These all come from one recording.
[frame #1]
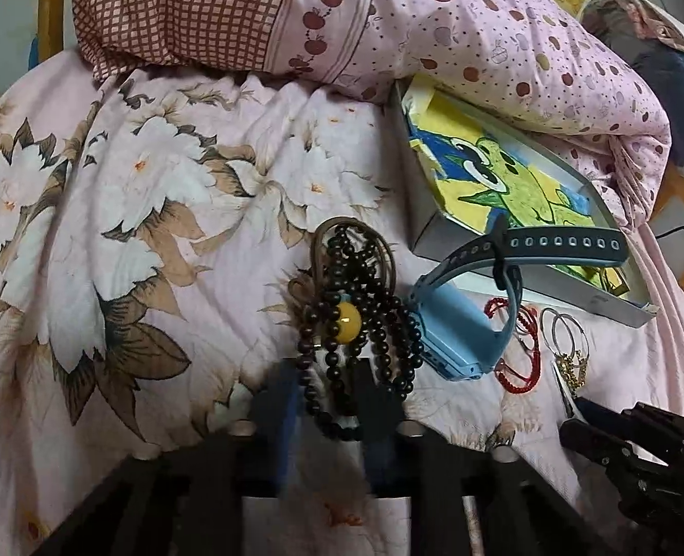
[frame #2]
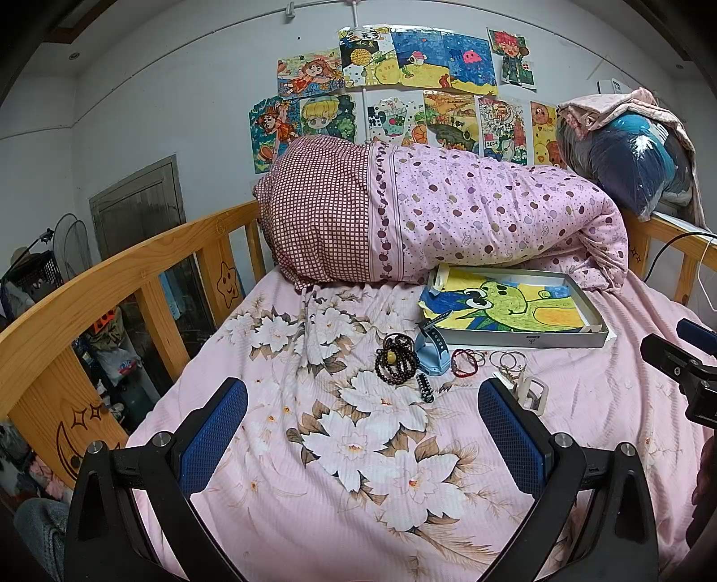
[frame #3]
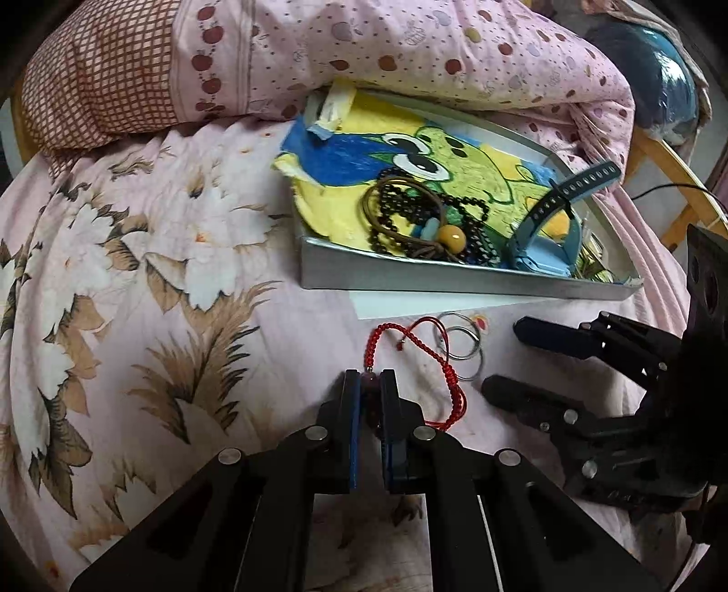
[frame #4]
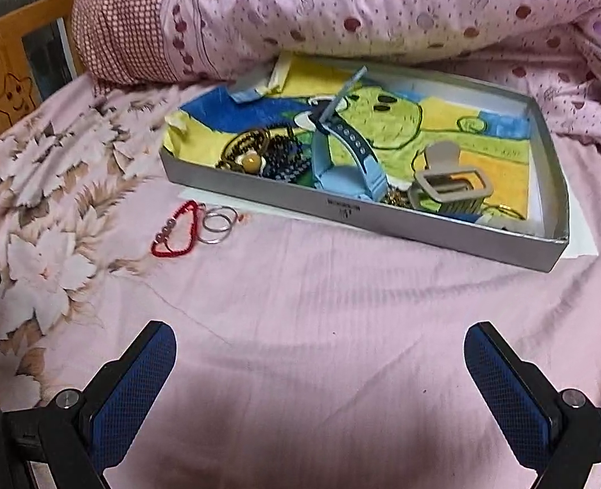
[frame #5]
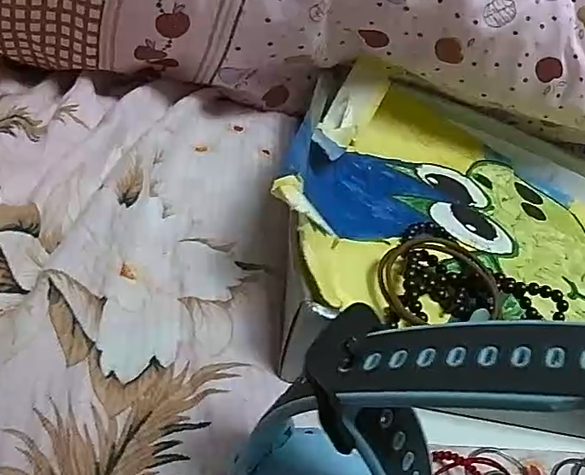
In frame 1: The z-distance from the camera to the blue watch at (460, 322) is 14.4cm.
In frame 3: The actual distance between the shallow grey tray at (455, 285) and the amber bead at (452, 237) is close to 2.9cm.
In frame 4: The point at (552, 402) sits 6.0cm from the camera.
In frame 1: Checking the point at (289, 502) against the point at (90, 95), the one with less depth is the point at (289, 502).
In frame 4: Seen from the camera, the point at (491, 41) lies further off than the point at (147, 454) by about 15.9cm.
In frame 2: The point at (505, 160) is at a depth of 109.7cm.
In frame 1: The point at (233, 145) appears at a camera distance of 19.4cm.
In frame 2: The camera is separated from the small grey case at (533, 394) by 30.1cm.
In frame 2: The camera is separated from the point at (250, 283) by 136.6cm.
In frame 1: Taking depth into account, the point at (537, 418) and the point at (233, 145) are 25.5cm apart.
